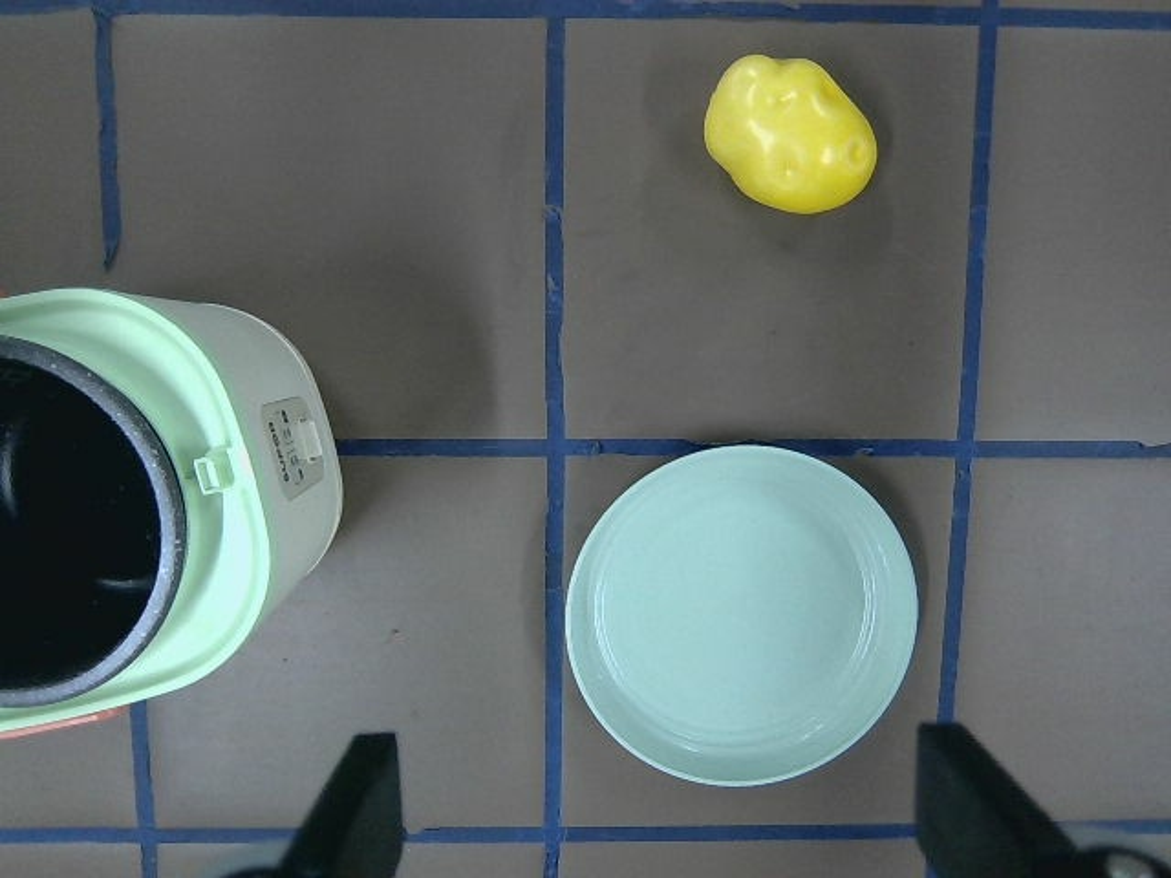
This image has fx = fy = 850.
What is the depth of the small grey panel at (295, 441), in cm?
39.7
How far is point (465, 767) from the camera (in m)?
0.52
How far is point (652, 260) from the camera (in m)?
0.48
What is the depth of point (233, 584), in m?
0.33
